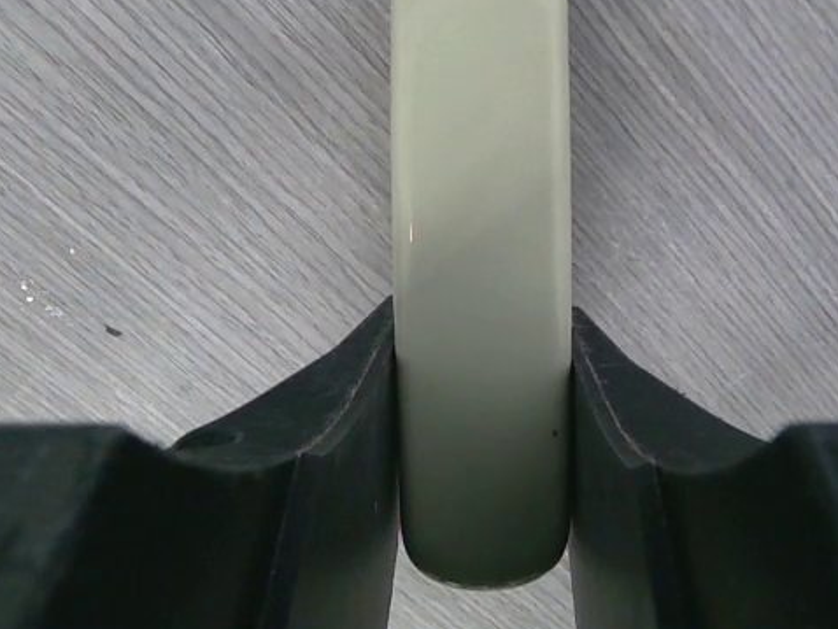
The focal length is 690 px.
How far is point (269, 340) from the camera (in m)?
0.166
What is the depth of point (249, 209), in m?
0.155
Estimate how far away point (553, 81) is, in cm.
10.1
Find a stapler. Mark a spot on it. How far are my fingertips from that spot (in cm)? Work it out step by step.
Where the fingertips would meet: pixel (484, 315), depth ~ 14.9 cm
Stapler: pixel (479, 251), depth ~ 10.2 cm
Forward = object depth - fingertip depth = 10.2 - 14.9 = -4.7 cm
Right of the fingertips ~ 0.0 cm
Down from the fingertips ~ -1.5 cm
Total distance = sqrt(forward**2 + right**2 + down**2) = sqrt((-4.7)**2 + 0.0**2 + (-1.5)**2) = 4.9 cm
